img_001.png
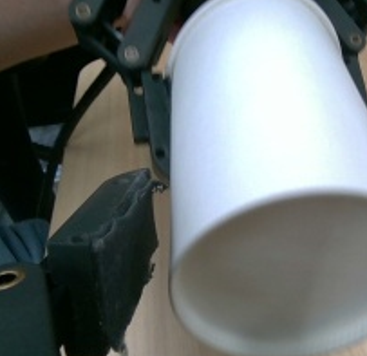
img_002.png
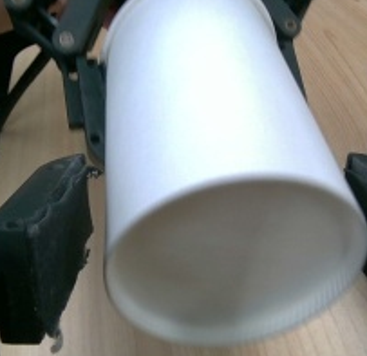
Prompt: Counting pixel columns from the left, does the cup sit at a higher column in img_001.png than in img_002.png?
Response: yes

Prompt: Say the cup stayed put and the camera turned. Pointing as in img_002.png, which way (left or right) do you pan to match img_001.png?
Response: left

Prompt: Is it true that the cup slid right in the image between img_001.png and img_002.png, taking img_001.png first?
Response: no

